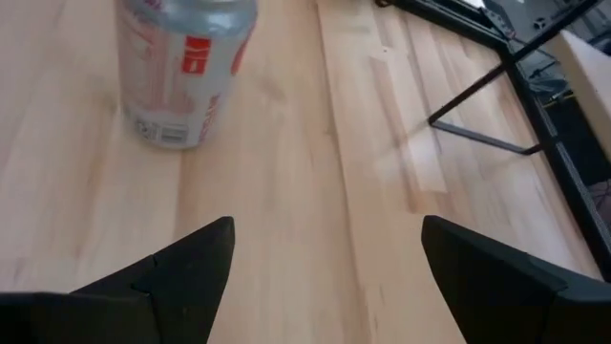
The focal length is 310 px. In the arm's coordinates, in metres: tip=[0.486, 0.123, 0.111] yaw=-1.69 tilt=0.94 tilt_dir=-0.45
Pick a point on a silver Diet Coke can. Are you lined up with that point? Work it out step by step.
Silver Diet Coke can: at (183, 36)
Going straight down, the gripper lands at: (245, 283)
Offset right in the image ~ -0.065 m
Offset up in the image ~ 0.080 m
Image right, in the arm's axes = (cos(yaw), sin(yaw)) = (cos(-1.69), sin(-1.69)) = (-0.119, -0.993)
Image up, in the arm's axes = (-sin(yaw), cos(yaw)) = (0.993, -0.119)
Move = offset right * image right + offset up * image up = -0.065 * (-0.119, -0.993) + 0.080 * (0.993, -0.119) = (0.087, 0.055) m
New position = tip + move = (0.486, 0.123) + (0.087, 0.055) = (0.573, 0.178) m
Length of the move = sqrt(0.087**2 + 0.055**2) = 0.103 m
Lined up (within 0.02 m)? 0.103 >= 0.02, so no
